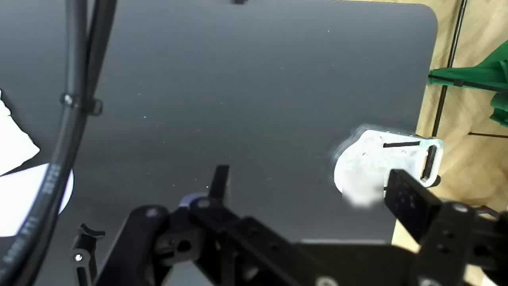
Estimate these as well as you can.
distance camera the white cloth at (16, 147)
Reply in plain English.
The camera is 19.7 inches from the white cloth at (16, 147).
